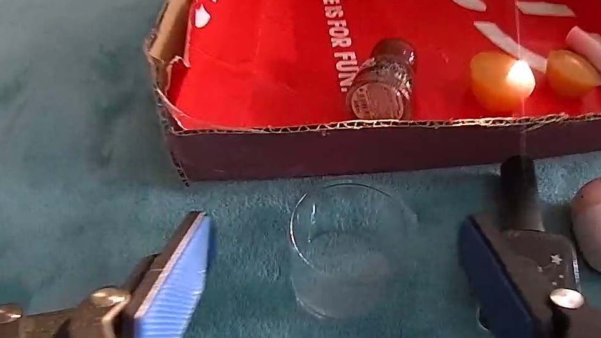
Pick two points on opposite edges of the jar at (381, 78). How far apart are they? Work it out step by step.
True size ≈ 2.9 cm
Edges: (354, 77), (414, 81)
Size in the image = √((414 − 354)² + (81 − 77)²) = 60 px
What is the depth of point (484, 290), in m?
0.089
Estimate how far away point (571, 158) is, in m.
0.176
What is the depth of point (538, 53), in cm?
24.9
